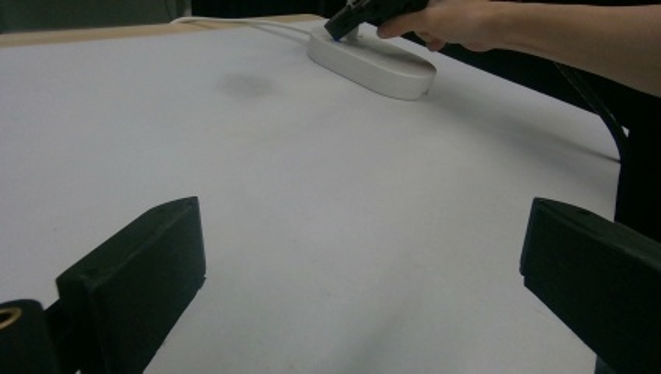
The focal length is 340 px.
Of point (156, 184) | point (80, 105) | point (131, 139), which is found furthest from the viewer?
point (80, 105)

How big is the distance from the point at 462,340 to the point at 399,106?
270 millimetres

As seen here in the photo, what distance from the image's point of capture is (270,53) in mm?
432

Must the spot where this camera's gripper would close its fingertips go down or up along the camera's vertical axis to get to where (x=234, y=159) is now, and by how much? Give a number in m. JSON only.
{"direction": "up", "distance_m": 0.027}

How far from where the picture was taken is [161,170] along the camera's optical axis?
0.23m

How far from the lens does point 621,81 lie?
318 mm

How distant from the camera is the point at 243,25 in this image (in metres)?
0.50

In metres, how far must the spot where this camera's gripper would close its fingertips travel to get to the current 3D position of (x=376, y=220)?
0.12

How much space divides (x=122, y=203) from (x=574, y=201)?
14.12 inches

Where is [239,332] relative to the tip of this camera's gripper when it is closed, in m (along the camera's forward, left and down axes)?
(0.043, 0.052, 0.061)

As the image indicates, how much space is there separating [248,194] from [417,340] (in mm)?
135

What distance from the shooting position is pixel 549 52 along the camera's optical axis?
33.0 cm

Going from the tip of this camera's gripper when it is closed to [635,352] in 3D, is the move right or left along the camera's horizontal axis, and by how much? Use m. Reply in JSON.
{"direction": "right", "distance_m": 0.047}

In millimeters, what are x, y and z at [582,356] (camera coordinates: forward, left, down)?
(182, -138, 92)

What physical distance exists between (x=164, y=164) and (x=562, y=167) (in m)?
0.38

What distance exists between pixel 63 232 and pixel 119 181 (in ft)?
0.15

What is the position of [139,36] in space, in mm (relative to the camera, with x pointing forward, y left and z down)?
(395, 224, -177)

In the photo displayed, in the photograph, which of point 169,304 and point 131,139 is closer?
point 169,304

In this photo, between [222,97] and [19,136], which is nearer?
[19,136]

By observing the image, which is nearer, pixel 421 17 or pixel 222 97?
pixel 222 97

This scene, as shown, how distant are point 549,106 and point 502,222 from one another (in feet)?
1.10

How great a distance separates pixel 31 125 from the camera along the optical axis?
0.780ft

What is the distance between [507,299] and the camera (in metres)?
0.20

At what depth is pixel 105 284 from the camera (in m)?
0.06

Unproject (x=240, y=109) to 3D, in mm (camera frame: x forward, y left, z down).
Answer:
(311, 81, -71)

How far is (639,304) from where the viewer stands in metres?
0.06

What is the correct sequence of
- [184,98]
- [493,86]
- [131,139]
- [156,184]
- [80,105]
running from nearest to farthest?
[156,184]
[131,139]
[80,105]
[184,98]
[493,86]
